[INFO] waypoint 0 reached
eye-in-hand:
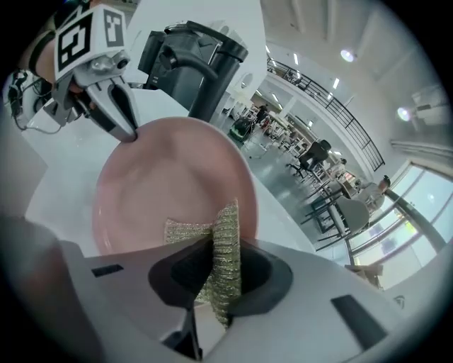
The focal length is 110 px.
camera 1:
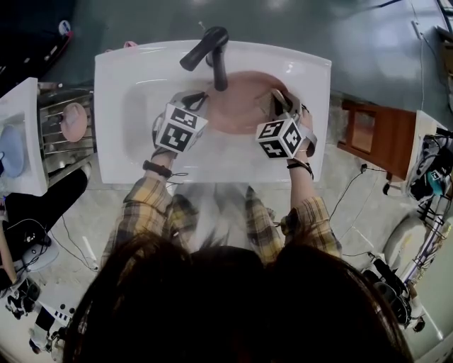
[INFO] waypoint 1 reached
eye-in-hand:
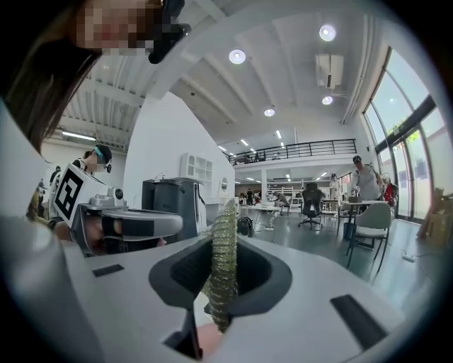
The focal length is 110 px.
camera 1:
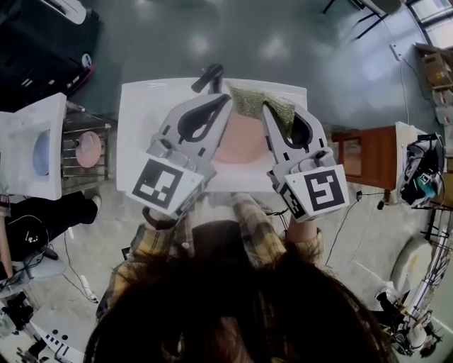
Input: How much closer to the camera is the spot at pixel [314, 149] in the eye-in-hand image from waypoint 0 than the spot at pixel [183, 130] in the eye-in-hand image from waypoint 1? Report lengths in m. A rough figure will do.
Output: 0.6
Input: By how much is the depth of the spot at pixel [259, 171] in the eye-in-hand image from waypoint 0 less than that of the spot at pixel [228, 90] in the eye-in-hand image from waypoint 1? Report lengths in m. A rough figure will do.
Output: 2.8
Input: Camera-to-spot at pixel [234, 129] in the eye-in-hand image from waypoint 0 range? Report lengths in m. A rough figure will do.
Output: 1.7
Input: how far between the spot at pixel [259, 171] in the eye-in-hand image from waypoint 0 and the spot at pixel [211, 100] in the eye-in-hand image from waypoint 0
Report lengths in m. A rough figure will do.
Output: 1.4
